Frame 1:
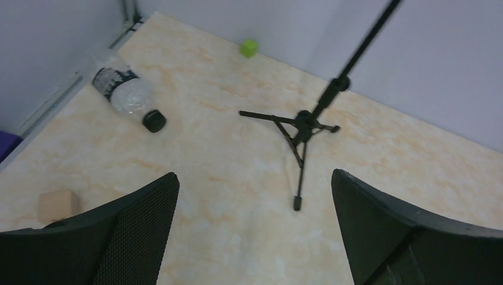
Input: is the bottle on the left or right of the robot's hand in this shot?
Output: Left
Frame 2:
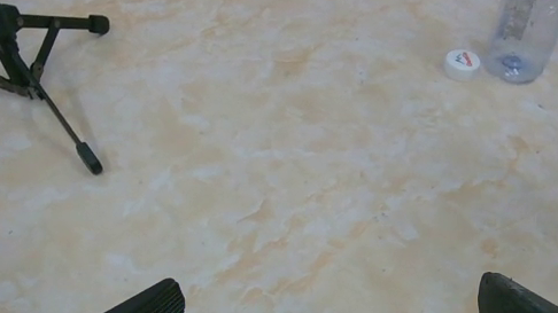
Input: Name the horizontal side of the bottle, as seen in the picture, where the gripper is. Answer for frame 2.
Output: Left
